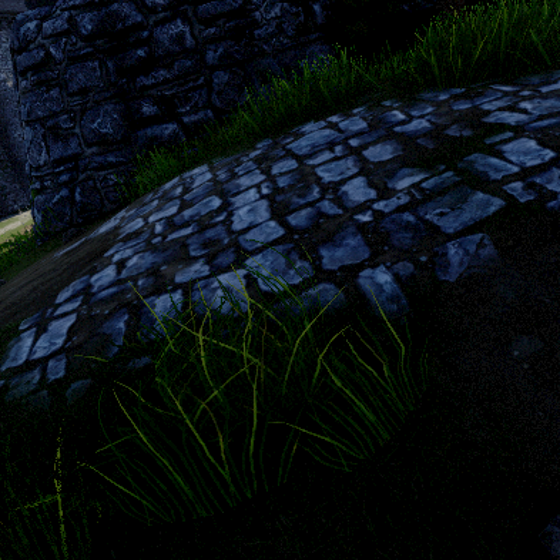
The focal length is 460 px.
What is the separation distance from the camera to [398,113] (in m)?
3.71

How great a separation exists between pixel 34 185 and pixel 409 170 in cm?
744

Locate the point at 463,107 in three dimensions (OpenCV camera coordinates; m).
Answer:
(1.33, -1.25, 3.40)

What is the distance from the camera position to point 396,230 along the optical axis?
2.37 metres

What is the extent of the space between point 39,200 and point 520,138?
25.7 feet

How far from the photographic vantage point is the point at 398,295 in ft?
6.70

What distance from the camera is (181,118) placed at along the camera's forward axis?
831 centimetres

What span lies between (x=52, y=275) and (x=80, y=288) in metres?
0.86

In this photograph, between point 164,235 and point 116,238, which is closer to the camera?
point 164,235

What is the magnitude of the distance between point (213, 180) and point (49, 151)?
5.33 m

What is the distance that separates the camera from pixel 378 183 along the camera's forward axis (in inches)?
111

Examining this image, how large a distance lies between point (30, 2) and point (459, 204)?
914 cm

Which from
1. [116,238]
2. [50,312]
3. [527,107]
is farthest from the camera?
[116,238]

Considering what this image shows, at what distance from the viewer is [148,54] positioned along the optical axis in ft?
26.2

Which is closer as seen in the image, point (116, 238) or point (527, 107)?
point (527, 107)

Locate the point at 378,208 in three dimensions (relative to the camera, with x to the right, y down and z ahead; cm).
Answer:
(55, -40, 258)

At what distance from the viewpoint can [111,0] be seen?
7.90 m

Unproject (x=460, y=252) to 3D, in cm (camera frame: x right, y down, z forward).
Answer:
(82, -12, 211)

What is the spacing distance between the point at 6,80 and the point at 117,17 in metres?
34.9

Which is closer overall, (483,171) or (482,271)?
(482,271)

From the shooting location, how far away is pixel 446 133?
3106 millimetres

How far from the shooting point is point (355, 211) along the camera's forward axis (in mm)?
2625

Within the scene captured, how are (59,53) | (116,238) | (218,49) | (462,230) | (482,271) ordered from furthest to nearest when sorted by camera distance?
(218,49)
(59,53)
(116,238)
(462,230)
(482,271)
